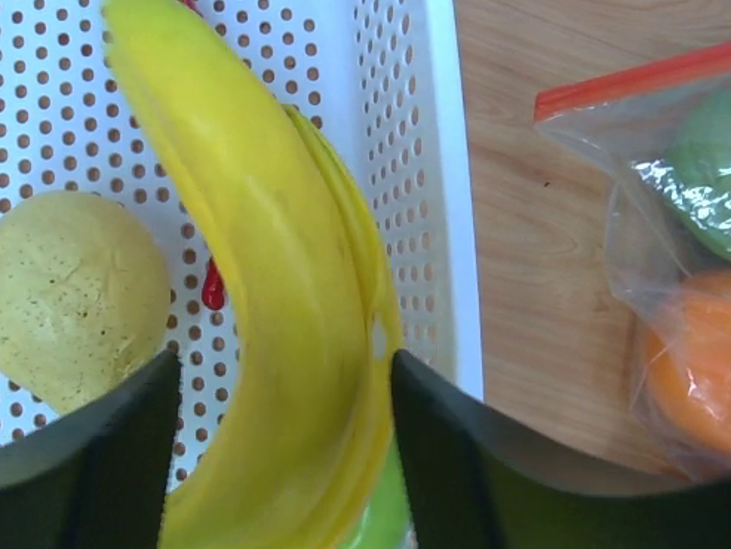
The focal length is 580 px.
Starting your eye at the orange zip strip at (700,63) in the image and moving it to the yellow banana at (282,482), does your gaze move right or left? Left.
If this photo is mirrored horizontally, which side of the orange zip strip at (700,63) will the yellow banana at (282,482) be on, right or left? Right.
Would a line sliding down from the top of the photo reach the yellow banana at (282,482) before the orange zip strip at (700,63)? No.
